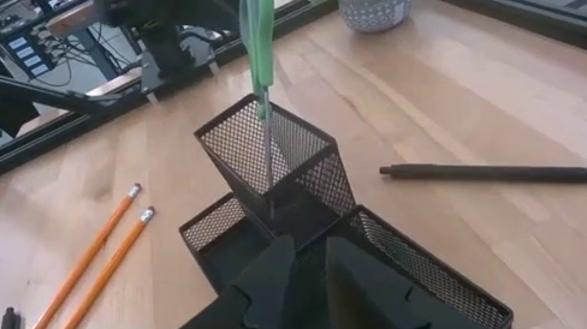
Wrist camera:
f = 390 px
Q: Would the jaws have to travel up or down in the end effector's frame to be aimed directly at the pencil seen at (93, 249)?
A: You'd move down.
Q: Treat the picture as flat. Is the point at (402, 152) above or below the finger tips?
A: The point at (402, 152) appears above the finger tips in the picture.
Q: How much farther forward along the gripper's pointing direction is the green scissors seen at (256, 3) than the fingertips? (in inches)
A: 3.7 inches in the pointing direction.
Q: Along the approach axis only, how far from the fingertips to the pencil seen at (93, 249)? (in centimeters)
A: Around 25.4 centimeters forward.
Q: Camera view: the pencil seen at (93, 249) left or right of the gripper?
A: I'm going with left.
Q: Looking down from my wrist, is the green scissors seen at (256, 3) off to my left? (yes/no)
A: yes
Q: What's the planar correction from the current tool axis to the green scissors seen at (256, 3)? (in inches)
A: Shift 0.8 inches left and 2.9 inches up.
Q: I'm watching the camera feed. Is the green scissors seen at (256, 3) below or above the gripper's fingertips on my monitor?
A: The green scissors seen at (256, 3) appears above the gripper's fingertips in the picture.
